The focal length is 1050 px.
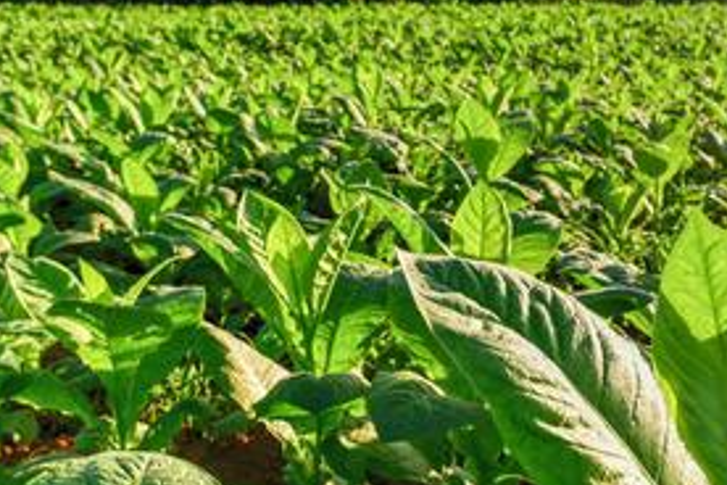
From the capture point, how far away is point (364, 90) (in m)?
6.19

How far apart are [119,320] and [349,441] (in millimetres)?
465

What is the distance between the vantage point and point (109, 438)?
6.85 feet

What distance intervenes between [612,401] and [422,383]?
68 centimetres

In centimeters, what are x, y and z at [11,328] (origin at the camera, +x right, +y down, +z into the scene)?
(-65, 17, 210)

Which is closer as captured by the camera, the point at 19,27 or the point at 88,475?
the point at 88,475

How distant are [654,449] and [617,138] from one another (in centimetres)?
422

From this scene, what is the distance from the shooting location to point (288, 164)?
4.22m

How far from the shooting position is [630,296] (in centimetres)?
173

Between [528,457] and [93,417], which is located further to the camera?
[93,417]

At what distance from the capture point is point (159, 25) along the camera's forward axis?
16.6 meters

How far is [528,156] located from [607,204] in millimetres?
1257

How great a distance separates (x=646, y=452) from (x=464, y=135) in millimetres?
2896

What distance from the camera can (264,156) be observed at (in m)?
4.41

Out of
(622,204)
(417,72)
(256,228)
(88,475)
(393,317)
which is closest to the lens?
(88,475)

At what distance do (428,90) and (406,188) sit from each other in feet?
11.5

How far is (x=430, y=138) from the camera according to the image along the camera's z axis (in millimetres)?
4406

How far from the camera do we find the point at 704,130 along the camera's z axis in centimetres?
544

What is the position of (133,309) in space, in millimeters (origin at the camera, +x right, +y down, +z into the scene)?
(-374, 113, 1809)

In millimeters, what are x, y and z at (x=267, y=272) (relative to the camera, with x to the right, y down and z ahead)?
(-181, 61, 2091)

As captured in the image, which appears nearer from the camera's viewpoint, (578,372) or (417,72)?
(578,372)

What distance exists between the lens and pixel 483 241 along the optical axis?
199 centimetres

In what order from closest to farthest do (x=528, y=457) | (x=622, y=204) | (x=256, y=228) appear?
(x=528, y=457) → (x=256, y=228) → (x=622, y=204)
